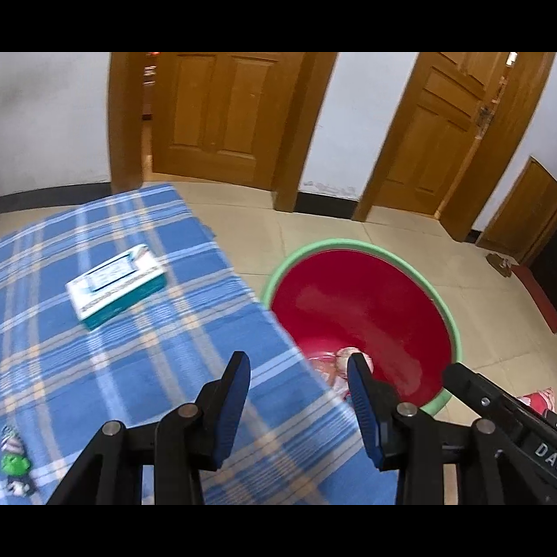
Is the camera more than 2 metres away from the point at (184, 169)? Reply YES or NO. NO
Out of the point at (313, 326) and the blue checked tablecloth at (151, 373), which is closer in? The blue checked tablecloth at (151, 373)
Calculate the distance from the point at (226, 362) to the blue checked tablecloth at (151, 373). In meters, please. 0.059 metres
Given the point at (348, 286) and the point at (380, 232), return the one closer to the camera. The point at (348, 286)
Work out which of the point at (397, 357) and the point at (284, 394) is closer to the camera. The point at (284, 394)
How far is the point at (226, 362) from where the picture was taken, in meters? 0.196 metres
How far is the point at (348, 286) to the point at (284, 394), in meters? 0.239 metres
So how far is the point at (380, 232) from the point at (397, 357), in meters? 1.213 metres
